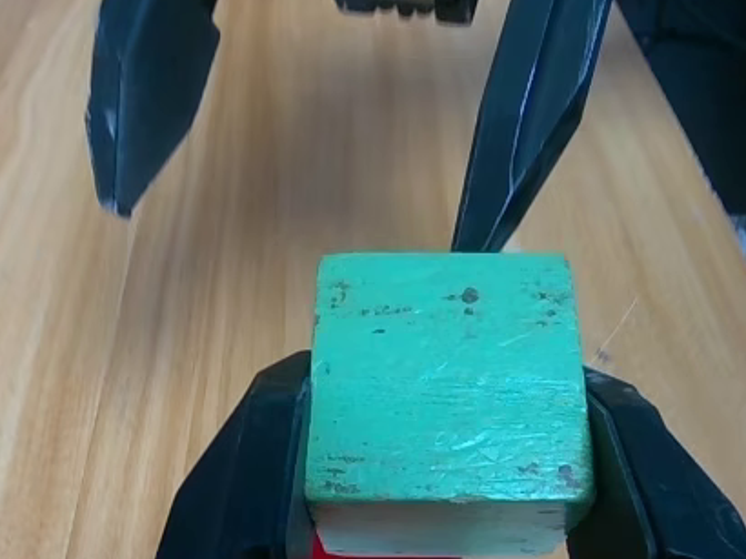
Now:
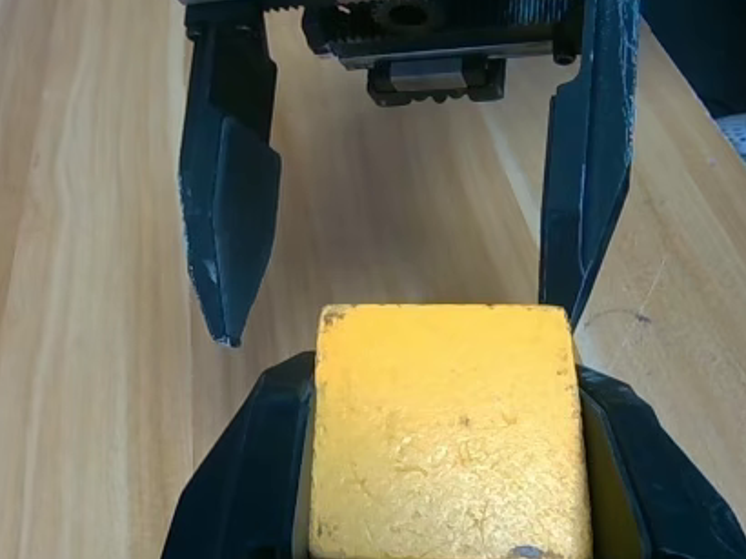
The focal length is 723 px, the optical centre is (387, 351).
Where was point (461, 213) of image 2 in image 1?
[436, 219]
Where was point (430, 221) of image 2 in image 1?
[402, 220]
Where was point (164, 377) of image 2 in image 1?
[86, 325]
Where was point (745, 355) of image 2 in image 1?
[702, 411]
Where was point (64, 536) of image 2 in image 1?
out of view
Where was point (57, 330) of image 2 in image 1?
out of view
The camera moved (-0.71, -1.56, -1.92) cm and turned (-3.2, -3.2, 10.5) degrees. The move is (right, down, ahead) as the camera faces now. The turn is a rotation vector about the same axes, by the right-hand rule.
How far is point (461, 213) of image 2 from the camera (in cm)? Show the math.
In image 1: (436, 219)
Lens distortion: small
Without the rotation = (436, 219) rotated by (3.2, 3.2, -10.5) degrees = (448, 166)
Disparity in y = 166 - 213 = -47 px
Pixels from centre = 166 - 351 = -185 px
Depth = (focal length * move down - pixels from centre * move ahead) / disparity = (723 * (-1.56) - (-185) * (-1.92)) / (-47) = (-1127.88 - 355.2) / (-47) = -1483.08 / (-47) = 31.6 cm
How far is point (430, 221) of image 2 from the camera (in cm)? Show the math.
In image 1: (402, 220)
Lens distortion: small
Without the rotation = (402, 220) rotated by (3.2, 3.2, -10.5) degrees = (414, 173)
Disparity in y = 173 - 221 = -48 px
Pixels from centre = 173 - 351 = -178 px
Depth = (focal length * move down - pixels from centre * move ahead) / disparity = (723 * (-1.56) - (-178) * (-1.92)) / (-48) = (-1127.88 - 341.76) / (-48) = -1469.64 / (-48) = 30.6 cm
